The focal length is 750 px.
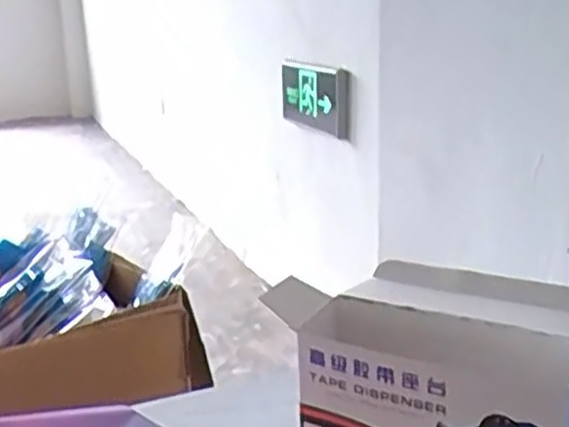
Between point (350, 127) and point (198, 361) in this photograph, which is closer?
point (198, 361)

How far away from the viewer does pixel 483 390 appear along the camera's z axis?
521 millimetres

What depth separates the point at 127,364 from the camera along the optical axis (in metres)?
1.091

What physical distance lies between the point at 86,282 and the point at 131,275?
2.95 inches

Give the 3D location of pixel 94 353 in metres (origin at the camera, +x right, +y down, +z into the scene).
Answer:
(-0.269, 0.199, 1.073)

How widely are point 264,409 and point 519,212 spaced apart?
2.885ft

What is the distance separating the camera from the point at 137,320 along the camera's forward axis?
1.107m

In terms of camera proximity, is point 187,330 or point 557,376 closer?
point 557,376

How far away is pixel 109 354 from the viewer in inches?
42.54

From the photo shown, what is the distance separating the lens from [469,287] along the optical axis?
0.672 meters

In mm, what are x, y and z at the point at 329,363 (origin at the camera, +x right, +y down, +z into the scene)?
(35, 116, 585)

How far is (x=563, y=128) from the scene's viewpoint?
2.799ft

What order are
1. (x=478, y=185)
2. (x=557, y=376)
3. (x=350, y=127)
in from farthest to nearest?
(x=350, y=127) > (x=478, y=185) > (x=557, y=376)

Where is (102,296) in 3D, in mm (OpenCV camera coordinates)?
(-284, 130, 1183)

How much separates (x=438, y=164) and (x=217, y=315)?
3.216ft

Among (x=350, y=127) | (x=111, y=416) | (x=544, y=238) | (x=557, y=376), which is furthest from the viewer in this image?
(x=350, y=127)

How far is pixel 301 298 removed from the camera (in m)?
0.649

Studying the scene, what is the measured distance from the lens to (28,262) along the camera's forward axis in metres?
1.355

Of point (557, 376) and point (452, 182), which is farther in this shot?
point (452, 182)

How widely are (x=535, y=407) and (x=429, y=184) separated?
769 mm

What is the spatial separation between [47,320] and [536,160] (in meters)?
0.792

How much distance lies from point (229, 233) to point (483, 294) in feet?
6.331

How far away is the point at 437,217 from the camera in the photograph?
1.247 metres
